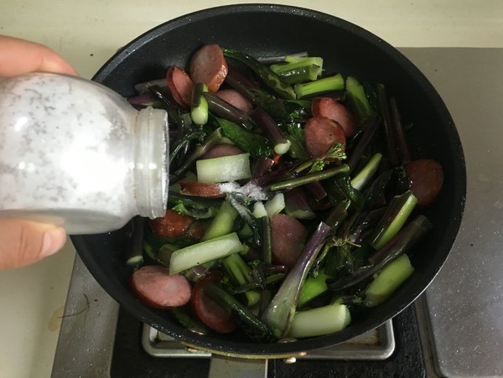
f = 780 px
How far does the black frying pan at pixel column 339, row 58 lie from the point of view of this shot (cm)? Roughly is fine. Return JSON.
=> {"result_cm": 63}
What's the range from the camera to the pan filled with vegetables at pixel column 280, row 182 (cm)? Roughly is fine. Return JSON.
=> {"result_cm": 56}
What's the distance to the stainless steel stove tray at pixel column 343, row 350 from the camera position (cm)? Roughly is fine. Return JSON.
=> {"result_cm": 57}
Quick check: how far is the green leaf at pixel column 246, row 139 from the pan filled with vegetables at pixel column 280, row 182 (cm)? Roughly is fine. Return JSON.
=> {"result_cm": 5}
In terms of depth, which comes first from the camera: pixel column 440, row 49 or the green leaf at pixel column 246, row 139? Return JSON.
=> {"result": "green leaf at pixel column 246, row 139"}
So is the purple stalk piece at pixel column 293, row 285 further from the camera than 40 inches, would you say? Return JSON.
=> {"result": false}
